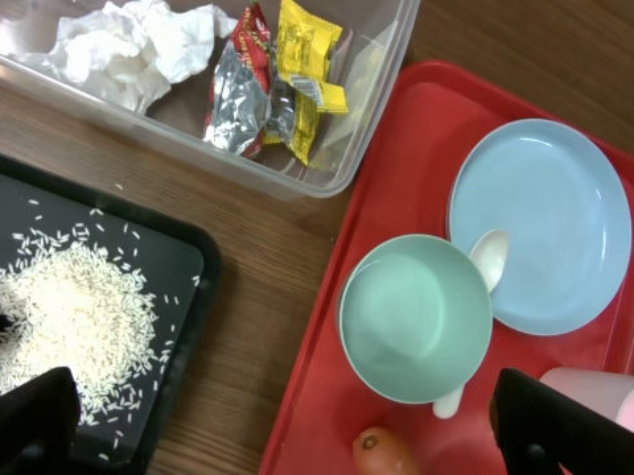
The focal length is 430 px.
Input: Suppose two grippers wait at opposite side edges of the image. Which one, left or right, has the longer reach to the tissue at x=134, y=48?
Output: Right.
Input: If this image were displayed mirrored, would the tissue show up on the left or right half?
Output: Right.
